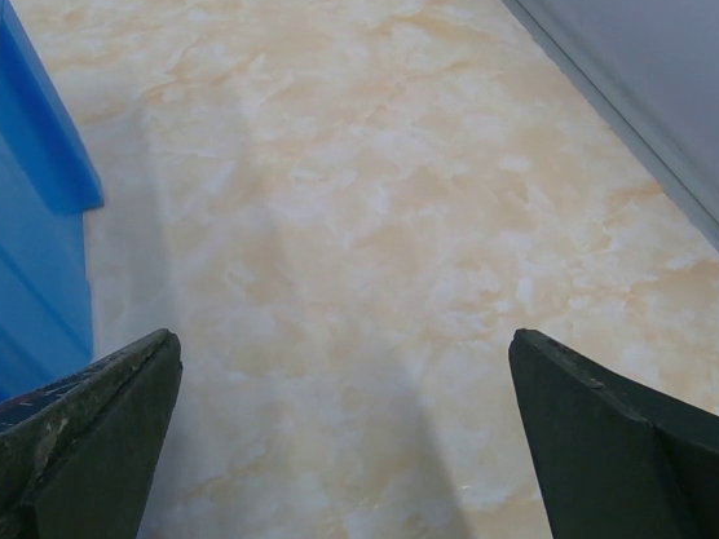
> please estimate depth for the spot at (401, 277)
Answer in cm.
About 25.4 cm from the camera.
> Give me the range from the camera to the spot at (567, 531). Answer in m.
0.113 m, roughly.
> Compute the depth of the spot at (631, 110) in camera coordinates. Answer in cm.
About 32.4 cm.
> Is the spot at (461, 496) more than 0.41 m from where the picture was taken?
no
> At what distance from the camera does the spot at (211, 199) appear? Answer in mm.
Looks like 279 mm.
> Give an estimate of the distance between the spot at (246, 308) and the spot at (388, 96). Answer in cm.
Straight line: 15.7 cm.
